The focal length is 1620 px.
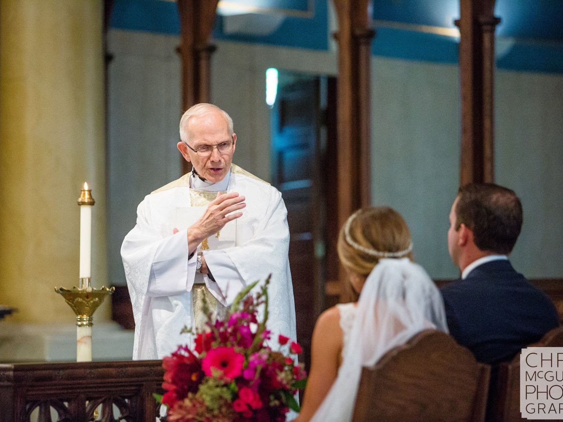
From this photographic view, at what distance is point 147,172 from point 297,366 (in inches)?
429

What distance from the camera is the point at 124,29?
15.0 m

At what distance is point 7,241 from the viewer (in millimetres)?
11057

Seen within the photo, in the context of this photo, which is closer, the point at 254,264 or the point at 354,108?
the point at 254,264

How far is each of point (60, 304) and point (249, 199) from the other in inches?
187

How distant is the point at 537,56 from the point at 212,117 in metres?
13.0

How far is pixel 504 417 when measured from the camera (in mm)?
3727

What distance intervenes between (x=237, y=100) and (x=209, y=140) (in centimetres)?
976

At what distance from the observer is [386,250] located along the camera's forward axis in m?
3.93

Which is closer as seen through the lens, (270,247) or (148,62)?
(270,247)

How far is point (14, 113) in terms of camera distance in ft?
36.4

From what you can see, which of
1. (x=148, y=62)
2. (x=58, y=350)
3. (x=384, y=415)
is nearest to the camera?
(x=384, y=415)

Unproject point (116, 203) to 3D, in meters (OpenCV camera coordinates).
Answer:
(-1.50, -0.07, 14.76)

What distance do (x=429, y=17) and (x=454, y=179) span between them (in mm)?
1868

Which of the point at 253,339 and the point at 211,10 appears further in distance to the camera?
the point at 211,10

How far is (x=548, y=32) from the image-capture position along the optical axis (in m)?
18.4

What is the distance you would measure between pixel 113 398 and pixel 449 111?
44.3 feet

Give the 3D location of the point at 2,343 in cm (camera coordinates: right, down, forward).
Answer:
(-187, 89, 1083)

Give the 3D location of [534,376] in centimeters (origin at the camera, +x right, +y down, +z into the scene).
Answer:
(64, 42, 406)

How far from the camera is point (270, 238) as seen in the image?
20.1 feet

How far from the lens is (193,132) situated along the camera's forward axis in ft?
20.1

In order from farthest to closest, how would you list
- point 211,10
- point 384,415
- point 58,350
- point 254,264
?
1. point 211,10
2. point 58,350
3. point 254,264
4. point 384,415

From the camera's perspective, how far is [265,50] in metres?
16.3
